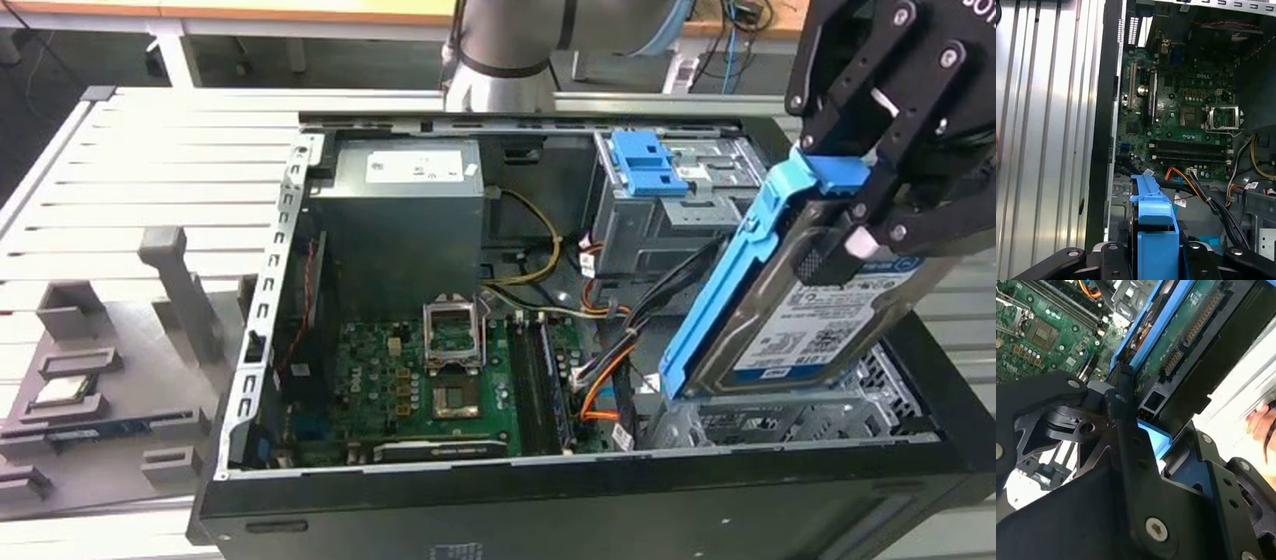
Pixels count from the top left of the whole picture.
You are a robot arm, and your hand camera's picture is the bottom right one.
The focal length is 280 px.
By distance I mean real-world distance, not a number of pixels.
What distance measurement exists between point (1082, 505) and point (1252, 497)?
0.071 m

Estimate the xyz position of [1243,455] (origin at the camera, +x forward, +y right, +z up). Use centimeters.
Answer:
(54.9, 20.8, -6.9)

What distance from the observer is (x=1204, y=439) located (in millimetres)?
126

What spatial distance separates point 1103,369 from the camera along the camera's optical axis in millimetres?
445

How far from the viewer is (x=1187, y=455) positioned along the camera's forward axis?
12.6 centimetres

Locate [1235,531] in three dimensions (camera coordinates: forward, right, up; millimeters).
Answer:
(77, 27, -30)

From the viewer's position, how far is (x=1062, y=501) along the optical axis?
6.8cm

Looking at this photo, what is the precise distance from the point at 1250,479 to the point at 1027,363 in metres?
0.419

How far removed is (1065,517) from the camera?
6.5 centimetres

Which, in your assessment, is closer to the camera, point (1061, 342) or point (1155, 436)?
point (1155, 436)

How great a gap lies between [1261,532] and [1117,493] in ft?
0.203

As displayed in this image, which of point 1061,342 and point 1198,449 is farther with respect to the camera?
point 1061,342

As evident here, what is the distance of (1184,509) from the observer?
0.083 m

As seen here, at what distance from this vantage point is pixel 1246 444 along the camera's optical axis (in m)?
0.534

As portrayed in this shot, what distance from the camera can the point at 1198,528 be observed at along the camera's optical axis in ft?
0.260

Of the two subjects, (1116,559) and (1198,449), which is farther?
(1198,449)

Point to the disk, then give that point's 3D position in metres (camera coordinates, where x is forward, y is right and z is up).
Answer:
(1187,331), at (0.112, 0.021, 0.036)
